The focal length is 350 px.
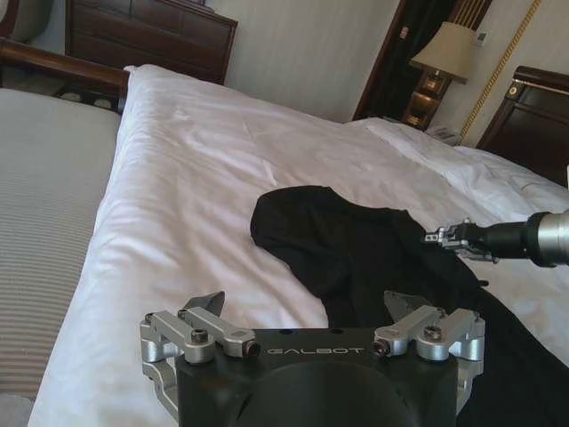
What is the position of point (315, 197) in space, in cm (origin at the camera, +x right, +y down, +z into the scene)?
(5.8, -3.9, 70.4)

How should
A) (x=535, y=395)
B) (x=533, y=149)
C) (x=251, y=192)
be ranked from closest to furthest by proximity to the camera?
(x=535, y=395) → (x=251, y=192) → (x=533, y=149)

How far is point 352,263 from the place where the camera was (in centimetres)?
55.9

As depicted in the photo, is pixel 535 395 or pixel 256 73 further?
pixel 256 73

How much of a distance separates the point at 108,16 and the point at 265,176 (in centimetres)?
245.3

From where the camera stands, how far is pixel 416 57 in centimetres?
252.4

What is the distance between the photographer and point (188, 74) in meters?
2.804

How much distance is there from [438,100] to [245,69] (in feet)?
5.874

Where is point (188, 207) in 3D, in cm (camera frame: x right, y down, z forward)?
(-16.3, -1.6, 58.2)

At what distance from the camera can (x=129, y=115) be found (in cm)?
106.6

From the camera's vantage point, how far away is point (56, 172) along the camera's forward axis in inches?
34.32

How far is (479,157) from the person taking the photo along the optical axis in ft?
6.147

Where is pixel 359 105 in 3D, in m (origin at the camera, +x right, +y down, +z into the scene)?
(0.801, -1.224, 3.839)

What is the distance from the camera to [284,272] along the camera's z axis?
1.671 ft

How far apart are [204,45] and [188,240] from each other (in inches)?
105.21

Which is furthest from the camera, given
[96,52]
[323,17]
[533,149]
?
[323,17]

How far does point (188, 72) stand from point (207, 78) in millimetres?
159

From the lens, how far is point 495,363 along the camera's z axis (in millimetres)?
484

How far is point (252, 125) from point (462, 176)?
81.3 centimetres

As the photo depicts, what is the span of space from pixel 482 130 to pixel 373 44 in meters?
1.748

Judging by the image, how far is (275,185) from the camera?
2.478ft

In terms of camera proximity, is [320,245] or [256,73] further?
[256,73]

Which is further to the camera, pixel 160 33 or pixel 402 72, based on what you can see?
pixel 402 72
